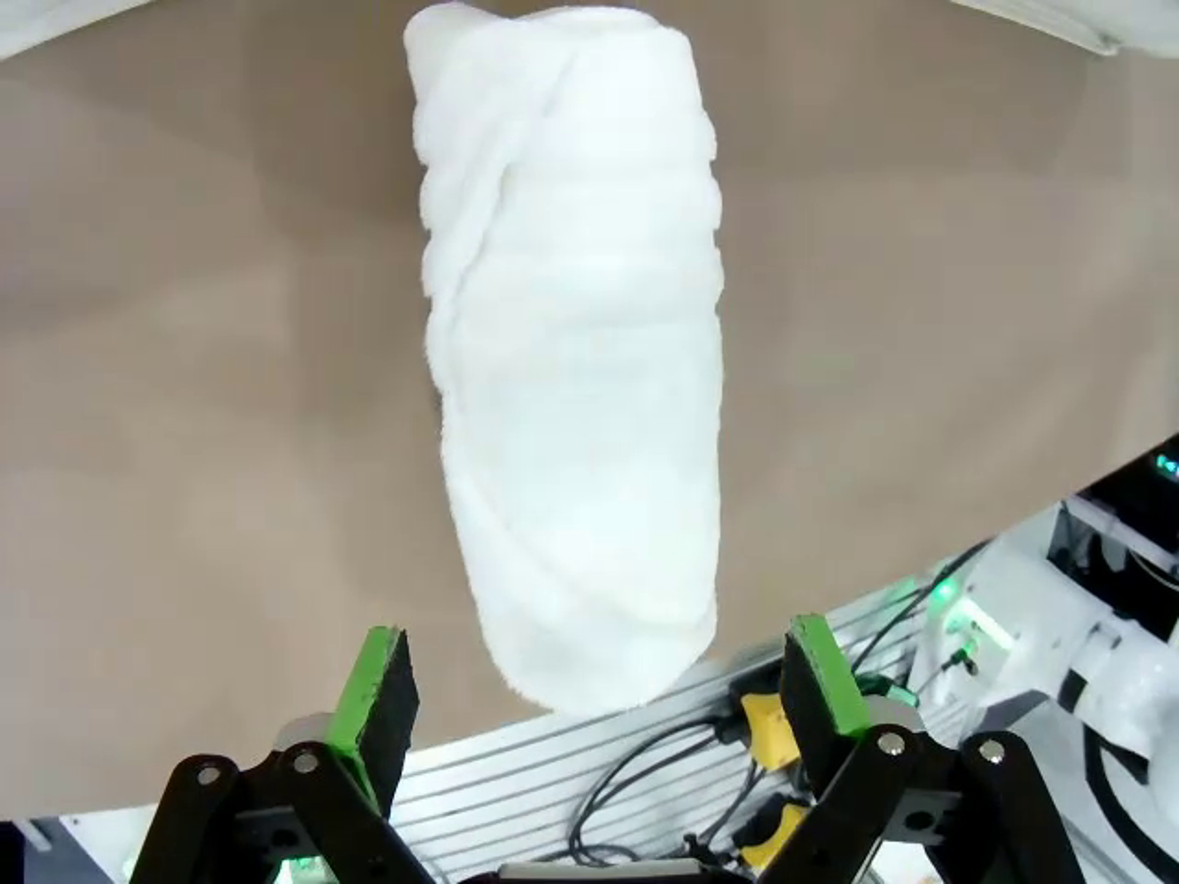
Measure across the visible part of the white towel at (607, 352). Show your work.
True span ≈ 7.9 cm
Edges: (432, 365), (719, 345)
Apparent span = √((719 − 432)² + (365 − 345)²) = 288 px
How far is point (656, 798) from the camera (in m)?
0.574
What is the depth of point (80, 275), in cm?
16.1
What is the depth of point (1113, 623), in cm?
48.0
